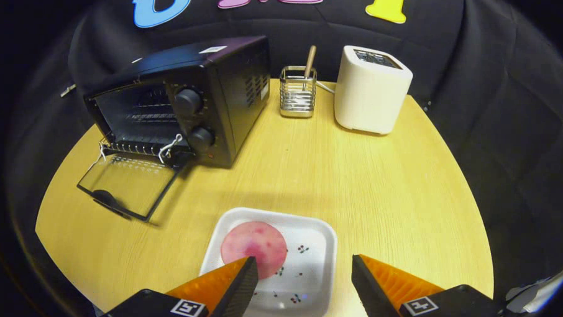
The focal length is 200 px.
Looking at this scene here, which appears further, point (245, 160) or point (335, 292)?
point (245, 160)

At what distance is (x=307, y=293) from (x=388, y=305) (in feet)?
0.51

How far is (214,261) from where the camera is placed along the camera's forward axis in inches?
8.02

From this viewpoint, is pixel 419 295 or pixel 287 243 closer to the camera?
pixel 419 295

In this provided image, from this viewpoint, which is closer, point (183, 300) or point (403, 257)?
point (183, 300)

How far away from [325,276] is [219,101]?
0.28 m

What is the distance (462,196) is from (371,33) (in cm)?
68.0

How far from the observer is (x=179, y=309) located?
2.21 inches

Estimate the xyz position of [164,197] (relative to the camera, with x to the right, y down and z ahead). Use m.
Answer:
(-0.199, 0.069, 0.296)

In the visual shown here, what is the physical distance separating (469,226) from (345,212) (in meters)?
0.24

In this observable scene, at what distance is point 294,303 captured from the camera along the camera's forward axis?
17.1cm

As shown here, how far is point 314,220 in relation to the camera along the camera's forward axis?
24.1 centimetres

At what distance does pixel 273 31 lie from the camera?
592 millimetres

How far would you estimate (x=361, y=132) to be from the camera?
40.6 cm

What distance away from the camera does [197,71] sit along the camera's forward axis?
20.4 cm

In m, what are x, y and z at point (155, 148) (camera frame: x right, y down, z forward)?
(-0.219, -0.024, 0.305)

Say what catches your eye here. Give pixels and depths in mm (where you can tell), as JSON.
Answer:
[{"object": "small wire holder", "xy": [297, 92]}, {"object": "toaster oven", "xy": [196, 100], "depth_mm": 230}, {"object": "white square tray", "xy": [308, 261], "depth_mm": 212}, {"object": "round wooden bench", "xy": [376, 193], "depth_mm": 287}, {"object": "white toaster", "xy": [371, 89], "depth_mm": 322}]

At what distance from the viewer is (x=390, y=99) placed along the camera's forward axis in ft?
1.08
